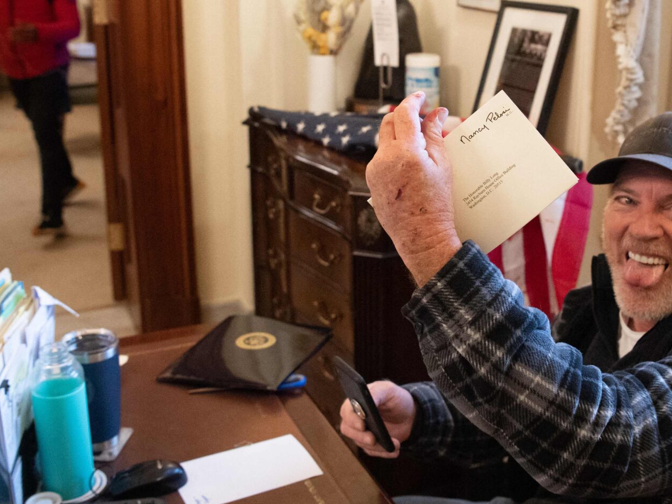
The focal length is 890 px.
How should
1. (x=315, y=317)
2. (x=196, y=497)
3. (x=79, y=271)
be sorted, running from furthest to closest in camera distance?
(x=79, y=271)
(x=315, y=317)
(x=196, y=497)

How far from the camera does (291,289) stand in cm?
289

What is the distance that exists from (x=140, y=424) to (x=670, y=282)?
84 cm

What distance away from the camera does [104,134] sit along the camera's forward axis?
366 centimetres

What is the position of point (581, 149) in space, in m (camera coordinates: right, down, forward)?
(0.64, -0.27, 2.27)

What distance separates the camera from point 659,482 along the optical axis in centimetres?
103

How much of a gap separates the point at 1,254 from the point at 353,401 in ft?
11.9

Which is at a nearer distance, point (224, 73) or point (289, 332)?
point (289, 332)

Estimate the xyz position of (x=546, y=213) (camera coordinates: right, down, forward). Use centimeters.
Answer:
(50, -9, 207)

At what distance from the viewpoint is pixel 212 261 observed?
3.50m

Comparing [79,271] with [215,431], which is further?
[79,271]

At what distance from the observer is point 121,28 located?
10.2 feet

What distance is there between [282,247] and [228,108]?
68 centimetres

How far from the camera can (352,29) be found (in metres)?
3.09

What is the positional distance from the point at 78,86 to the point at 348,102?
5018 millimetres

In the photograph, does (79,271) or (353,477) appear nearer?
(353,477)

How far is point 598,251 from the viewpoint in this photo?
2.30 meters

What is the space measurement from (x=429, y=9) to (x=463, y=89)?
36 cm

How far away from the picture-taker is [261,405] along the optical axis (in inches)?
58.3

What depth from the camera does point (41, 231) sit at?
4.77m

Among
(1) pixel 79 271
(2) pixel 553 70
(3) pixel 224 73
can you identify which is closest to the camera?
(2) pixel 553 70

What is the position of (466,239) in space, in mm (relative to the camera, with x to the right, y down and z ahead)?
(154, -14, 1045)

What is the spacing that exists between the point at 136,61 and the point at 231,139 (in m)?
0.44
